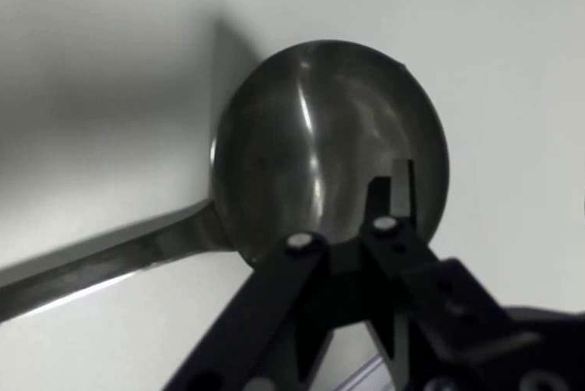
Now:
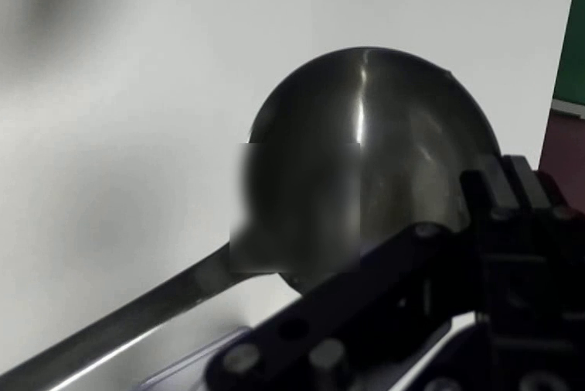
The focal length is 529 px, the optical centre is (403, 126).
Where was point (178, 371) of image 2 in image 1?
[362, 379]
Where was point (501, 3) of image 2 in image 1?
out of view
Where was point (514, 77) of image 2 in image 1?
out of view
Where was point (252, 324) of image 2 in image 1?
hidden
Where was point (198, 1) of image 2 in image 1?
out of view
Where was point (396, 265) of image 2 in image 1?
on the gripper
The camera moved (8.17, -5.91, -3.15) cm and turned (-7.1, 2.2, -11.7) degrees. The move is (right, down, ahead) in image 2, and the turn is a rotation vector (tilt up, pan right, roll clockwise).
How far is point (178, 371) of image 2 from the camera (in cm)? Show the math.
Match in image 1: (362, 379)
Lens distortion: small
With the camera's turn undone = (362, 379) rotated by (7.1, -2.2, 11.7) degrees = (302, 289)
Parallax in x = 302 - 178 = 124 px
Pixels from centre = 302 - 403 = -101 px
Depth = (focal length * move right - pixels from centre * move ahead) / parallax = (529 * 8.17 - (-101) * (-3.15)) / 124 = (4321.93 - 318.15) / 124 = 4003.78 / 124 = 32.3 cm
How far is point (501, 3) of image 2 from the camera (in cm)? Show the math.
Match in image 1: out of view, so can't triangulate
Depth by eye ≈ 55.3 cm
